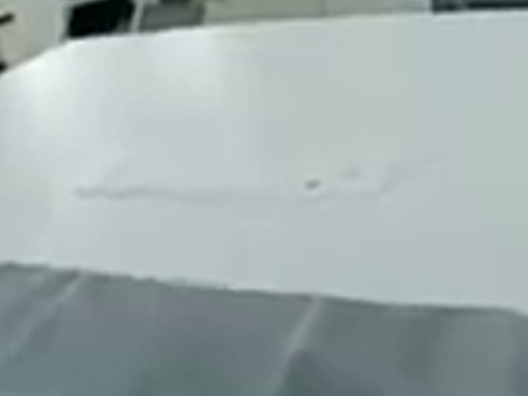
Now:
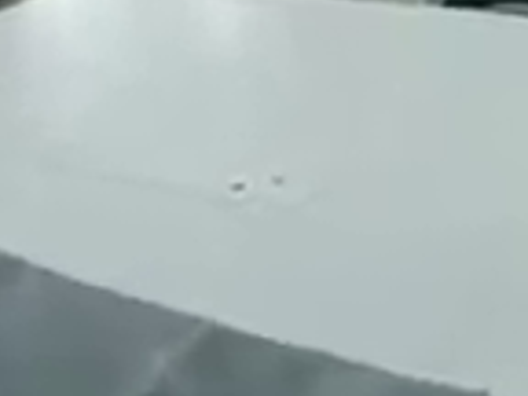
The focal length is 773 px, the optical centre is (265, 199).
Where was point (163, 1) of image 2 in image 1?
[179, 40]
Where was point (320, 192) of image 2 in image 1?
[391, 177]
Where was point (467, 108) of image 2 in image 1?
[502, 91]
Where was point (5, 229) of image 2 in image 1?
[89, 251]
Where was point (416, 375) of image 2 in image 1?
out of view
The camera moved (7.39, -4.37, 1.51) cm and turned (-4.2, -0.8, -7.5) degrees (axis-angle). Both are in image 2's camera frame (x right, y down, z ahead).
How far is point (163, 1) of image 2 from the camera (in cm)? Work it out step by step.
Same point in image 1: (179, 40)
Lens distortion: too large to triangulate
Estimated depth ≈ 117.5 cm
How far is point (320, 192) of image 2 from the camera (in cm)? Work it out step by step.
Same point in image 1: (391, 177)
Lens distortion: small
Without the rotation = (391, 177) rotated by (4.2, 0.8, 7.5) degrees = (408, 138)
Shift in x = 408 - 320 = 88 px
Pixels from centre = 408 - 265 = 143 px
Depth = (focal length * move right - pixels from centre * move ahead) / shift = (773 * 7.39 - 143 * 1.51) / 88 = (5712.47 - 215.93) / 88 = 5496.54 / 88 = 62.5 cm
